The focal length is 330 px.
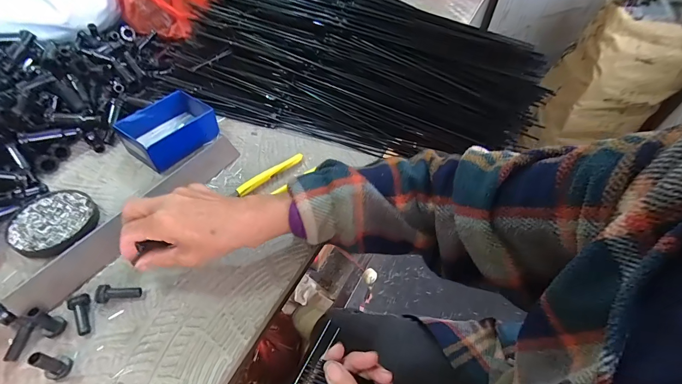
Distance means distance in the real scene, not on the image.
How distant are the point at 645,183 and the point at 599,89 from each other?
1316 mm

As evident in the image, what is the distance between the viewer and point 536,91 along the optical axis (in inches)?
18.62

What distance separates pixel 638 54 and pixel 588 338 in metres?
1.287

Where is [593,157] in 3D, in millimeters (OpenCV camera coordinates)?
(174, -23, 227)

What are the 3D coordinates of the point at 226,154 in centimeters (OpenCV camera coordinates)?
(-16.1, -5.3, 46.5)

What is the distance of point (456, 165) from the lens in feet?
1.095

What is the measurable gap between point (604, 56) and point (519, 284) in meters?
1.203

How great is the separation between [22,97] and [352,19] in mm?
486

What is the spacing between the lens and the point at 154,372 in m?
0.293

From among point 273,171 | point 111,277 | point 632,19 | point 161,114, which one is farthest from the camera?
point 632,19

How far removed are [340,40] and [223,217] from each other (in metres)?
0.361

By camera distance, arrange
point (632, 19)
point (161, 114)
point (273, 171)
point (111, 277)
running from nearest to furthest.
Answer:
point (111, 277)
point (273, 171)
point (161, 114)
point (632, 19)

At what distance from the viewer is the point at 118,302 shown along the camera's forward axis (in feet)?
1.082

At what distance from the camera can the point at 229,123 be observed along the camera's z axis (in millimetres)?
525

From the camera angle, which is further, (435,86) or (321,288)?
(321,288)

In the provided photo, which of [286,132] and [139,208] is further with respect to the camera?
[286,132]

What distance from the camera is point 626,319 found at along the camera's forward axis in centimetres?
16.3

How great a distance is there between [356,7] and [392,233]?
394mm

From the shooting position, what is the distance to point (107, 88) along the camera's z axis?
0.524 m

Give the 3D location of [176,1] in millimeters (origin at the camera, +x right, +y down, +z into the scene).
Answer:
(-326, -376, 654)

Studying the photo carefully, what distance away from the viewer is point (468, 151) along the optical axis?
0.330 meters

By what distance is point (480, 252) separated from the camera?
0.305m

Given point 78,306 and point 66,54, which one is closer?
point 78,306
